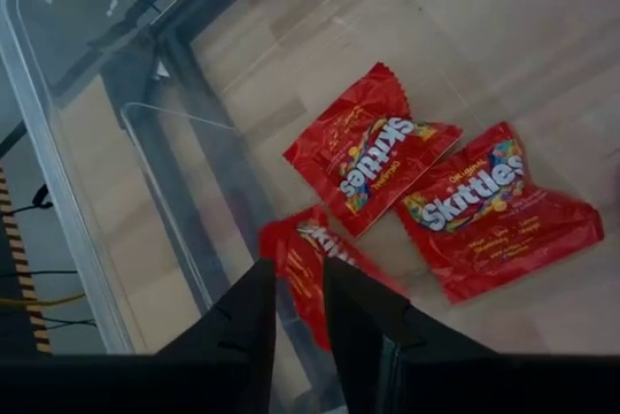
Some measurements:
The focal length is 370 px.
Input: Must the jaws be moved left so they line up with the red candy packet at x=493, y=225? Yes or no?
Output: No
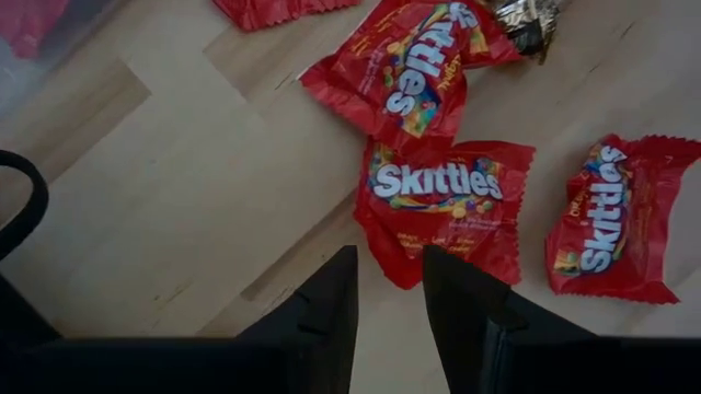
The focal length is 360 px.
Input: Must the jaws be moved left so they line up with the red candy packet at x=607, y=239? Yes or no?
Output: No
